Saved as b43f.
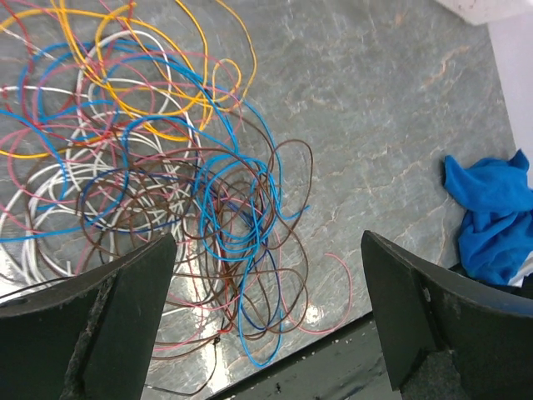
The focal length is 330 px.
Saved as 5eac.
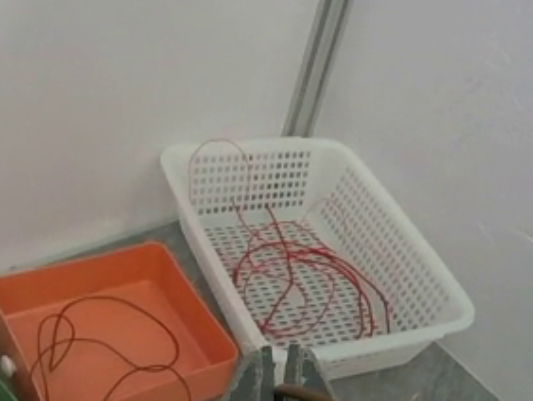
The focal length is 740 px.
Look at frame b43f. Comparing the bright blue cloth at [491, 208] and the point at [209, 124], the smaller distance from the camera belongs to the point at [209, 124].
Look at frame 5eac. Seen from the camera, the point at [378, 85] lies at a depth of 92.3 centimetres.
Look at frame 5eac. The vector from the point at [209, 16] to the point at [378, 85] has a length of 23.0 centimetres.
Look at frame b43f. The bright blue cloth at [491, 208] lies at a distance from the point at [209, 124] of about 43.0 centimetres.
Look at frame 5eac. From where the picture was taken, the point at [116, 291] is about 82.7 centimetres away.
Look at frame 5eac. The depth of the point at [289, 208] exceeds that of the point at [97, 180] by 14.2 centimetres.
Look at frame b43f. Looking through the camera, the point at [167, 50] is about 29.2 centimetres away.
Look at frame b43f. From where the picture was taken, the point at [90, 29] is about 26.2 centimetres away.
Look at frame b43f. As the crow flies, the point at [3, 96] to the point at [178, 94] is 12.4 centimetres.
